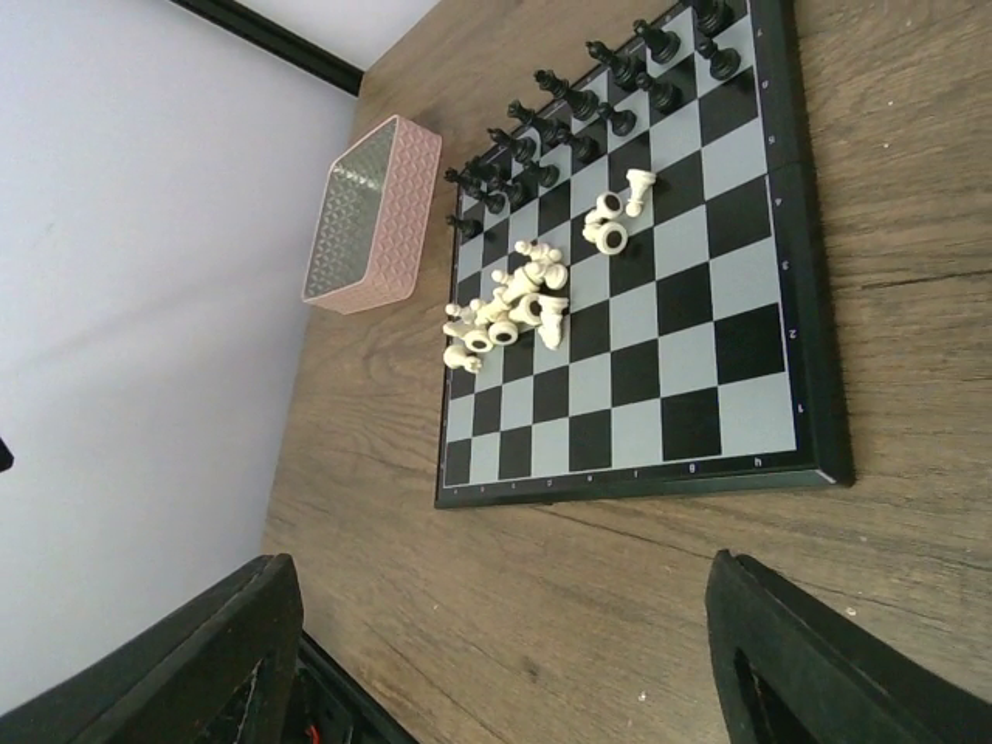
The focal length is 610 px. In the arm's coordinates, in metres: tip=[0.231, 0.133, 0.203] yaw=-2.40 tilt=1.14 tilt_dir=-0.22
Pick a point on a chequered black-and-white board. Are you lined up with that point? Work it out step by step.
Chequered black-and-white board: at (690, 378)
Going straight down, the gripper lands at: (940, 614)
Gap right in the picture ≈ -0.072 m
Gap up in the picture ≈ 0.105 m
Picture right, in the arm's axes = (cos(yaw), sin(yaw)) = (cos(-2.40), sin(-2.40)) = (-0.737, -0.675)
Picture up, in the arm's axes = (-sin(yaw), cos(yaw)) = (0.675, -0.737)
Move = gap right · picture right + gap up · picture up = -0.072 · (-0.737, -0.675) + 0.105 · (0.675, -0.737) = (0.124, -0.029) m
Target = tip + move = (0.231, 0.133) + (0.124, -0.029) = (0.355, 0.104) m
Distance to move = √(0.124² + (-0.029)²) = 0.127 m
Lined up (within 0.02 m)? 0.127 ≥ 0.02, so no
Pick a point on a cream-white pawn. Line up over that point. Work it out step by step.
Cream-white pawn: at (456, 355)
Going straight down, the gripper lands at: (940, 614)
Gap right in the picture ≈ -0.248 m
Gap up in the picture ≈ 0.177 m
Picture right, in the arm's axes = (cos(yaw), sin(yaw)) = (cos(-2.40), sin(-2.40)) = (-0.737, -0.675)
Picture up, in the arm's axes = (-sin(yaw), cos(yaw)) = (0.675, -0.737)
Move = gap right · picture right + gap up · picture up = -0.248 · (-0.737, -0.675) + 0.177 · (0.675, -0.737) = (0.302, 0.037) m
Target = tip + move = (0.231, 0.133) + (0.302, 0.037) = (0.533, 0.170) m
Distance to move = √(0.302² + 0.037²) = 0.304 m
Lined up before moving (within 0.02 m)? 0.304 ≥ 0.02, so no
